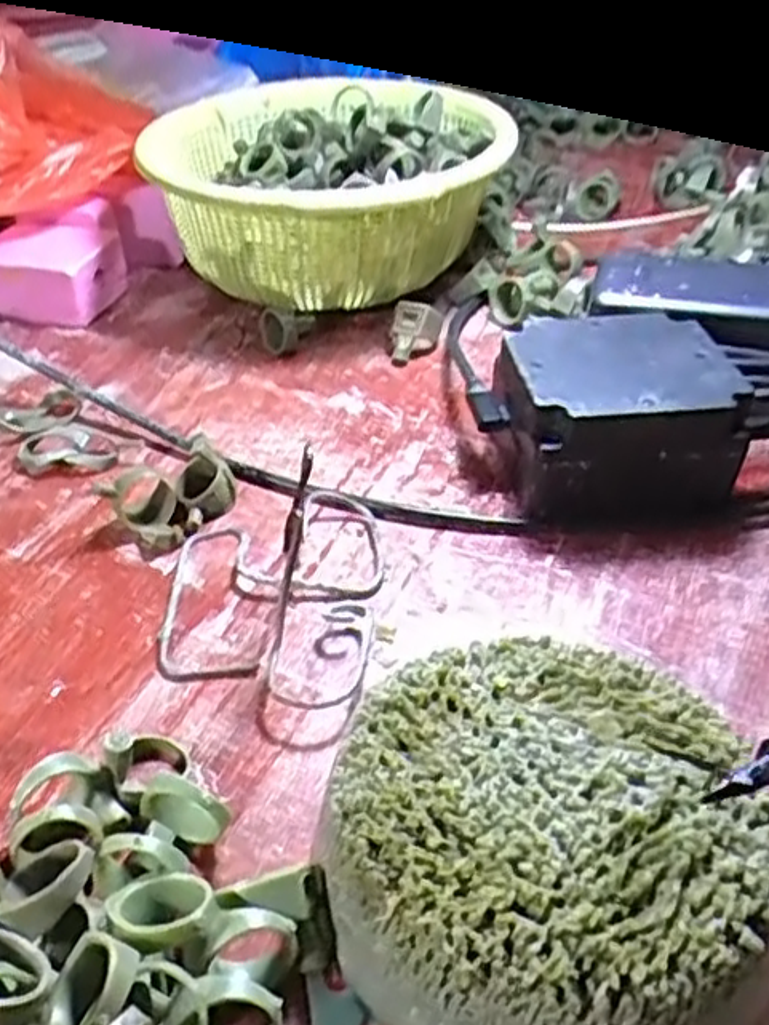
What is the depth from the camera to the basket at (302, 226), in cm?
52.1
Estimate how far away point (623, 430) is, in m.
0.346
